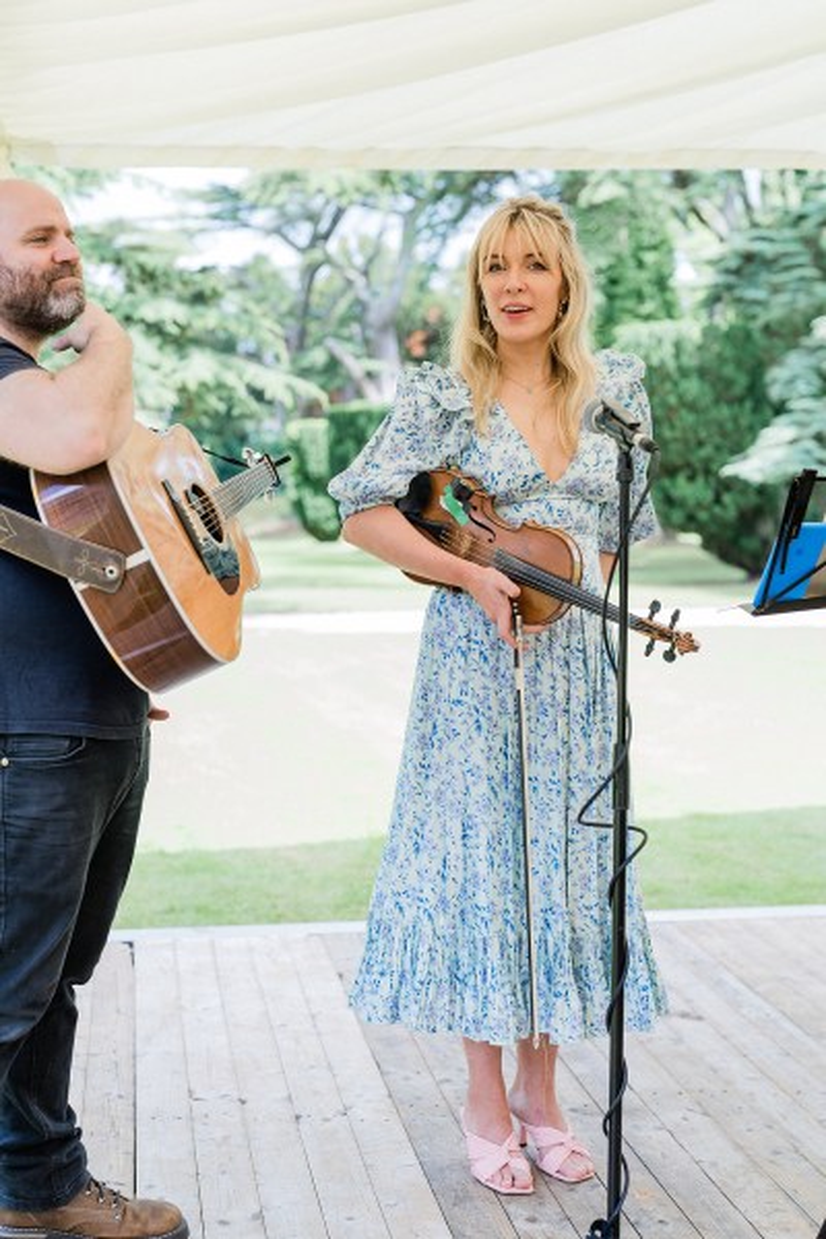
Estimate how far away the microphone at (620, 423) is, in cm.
255.9
